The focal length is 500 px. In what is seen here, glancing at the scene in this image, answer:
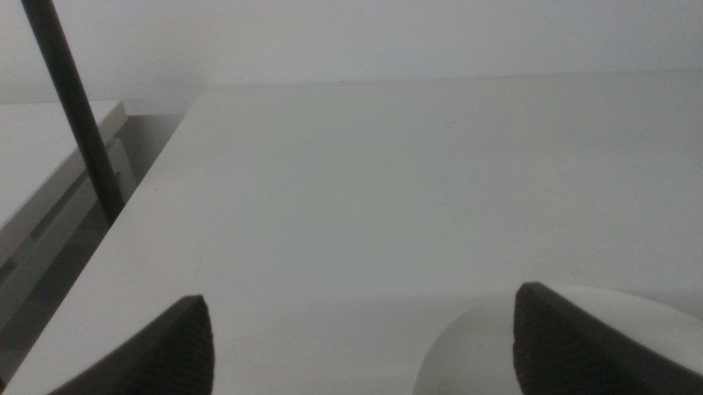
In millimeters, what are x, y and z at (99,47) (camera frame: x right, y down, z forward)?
(-308, -183, 597)

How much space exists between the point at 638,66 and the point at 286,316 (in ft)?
1.726

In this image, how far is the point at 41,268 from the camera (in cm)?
43.7

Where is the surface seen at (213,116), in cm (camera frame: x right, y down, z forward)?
(-16.1, -9.4, 56.0)

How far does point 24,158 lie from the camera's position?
48.2 cm

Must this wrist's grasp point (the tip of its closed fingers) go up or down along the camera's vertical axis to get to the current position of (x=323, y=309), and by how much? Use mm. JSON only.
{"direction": "down", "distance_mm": 38}

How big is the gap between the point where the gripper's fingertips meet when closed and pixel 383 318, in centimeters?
17.8

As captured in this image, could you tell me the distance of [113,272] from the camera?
341 millimetres

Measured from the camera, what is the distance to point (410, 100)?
1.860 ft

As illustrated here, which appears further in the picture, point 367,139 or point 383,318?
point 367,139

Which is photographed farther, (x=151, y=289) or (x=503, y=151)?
(x=503, y=151)

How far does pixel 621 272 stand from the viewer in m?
0.315

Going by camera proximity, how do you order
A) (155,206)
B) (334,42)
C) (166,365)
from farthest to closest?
1. (334,42)
2. (155,206)
3. (166,365)

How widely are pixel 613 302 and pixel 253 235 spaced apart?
0.783 feet

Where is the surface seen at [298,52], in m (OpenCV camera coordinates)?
(-0.070, -0.178, 0.595)

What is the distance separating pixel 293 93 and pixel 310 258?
1.039 ft

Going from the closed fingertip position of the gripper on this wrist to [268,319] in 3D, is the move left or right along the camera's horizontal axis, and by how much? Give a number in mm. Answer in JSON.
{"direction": "left", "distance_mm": 56}

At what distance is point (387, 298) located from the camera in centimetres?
30.6

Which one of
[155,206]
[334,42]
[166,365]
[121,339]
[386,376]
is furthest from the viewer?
[334,42]

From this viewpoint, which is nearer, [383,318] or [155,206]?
[383,318]

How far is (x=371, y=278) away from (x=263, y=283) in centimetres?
7.1

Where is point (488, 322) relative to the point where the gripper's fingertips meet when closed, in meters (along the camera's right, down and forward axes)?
(0.069, 0.039, 0.157)

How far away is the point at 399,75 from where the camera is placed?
60.8 centimetres

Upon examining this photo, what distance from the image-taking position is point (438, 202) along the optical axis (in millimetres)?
392

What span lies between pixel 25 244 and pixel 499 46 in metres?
0.522

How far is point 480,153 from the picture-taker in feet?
1.497

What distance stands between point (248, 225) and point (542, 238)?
21.4 cm
